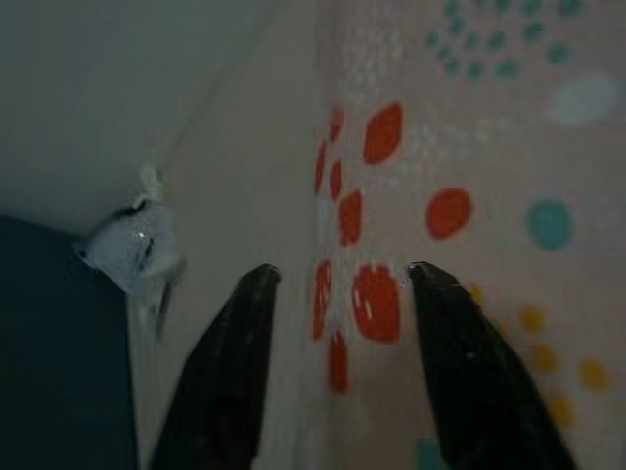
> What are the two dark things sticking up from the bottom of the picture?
They are the fingers of a gripper.
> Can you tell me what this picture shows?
It is a dim view past two dark gripper fingers toward pale material with colourful spots, with a small crumpled shiny item off to one side.
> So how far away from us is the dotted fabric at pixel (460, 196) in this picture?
Approx. 0.140 m.
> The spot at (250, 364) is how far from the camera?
Approx. 0.078 m.
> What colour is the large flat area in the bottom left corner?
It is a dark blue-teal.
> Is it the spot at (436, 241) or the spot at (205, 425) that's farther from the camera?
The spot at (436, 241).
